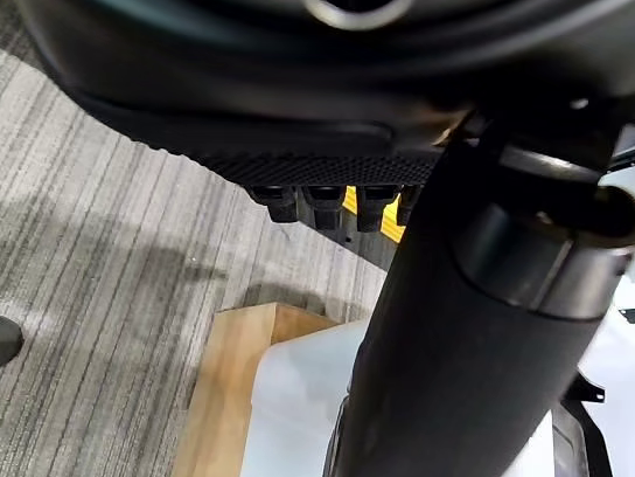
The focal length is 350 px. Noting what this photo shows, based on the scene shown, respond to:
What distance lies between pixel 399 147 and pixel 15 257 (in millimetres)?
536

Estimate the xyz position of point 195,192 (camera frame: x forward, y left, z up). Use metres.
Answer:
(0.586, 0.190, 0.072)

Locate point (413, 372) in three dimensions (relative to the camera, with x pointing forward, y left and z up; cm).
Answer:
(8.0, -2.3, -3.1)

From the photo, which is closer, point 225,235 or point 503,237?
point 503,237

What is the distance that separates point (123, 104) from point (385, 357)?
0.073m

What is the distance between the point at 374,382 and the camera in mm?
89

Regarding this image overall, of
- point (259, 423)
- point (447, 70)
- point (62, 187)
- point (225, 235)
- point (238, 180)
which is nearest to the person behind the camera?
point (447, 70)

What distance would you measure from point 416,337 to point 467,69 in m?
0.054

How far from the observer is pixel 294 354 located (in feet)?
1.334

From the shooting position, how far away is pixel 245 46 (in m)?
0.050

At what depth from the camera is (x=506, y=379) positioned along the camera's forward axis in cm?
7.1

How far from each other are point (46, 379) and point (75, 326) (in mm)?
64

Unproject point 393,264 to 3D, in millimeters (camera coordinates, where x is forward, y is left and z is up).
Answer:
(83, -18, -6)

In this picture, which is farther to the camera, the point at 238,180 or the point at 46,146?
the point at 46,146

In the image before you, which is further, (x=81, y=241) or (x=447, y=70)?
(x=81, y=241)

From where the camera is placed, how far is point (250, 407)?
440 millimetres

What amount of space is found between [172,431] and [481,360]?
0.527 meters

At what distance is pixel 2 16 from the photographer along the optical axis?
514 millimetres

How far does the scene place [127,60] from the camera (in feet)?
0.175

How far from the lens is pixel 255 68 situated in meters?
0.053

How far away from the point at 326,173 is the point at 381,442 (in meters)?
0.070

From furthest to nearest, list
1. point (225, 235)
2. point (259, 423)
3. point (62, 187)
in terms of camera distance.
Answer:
1. point (225, 235)
2. point (62, 187)
3. point (259, 423)

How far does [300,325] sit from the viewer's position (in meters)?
0.492
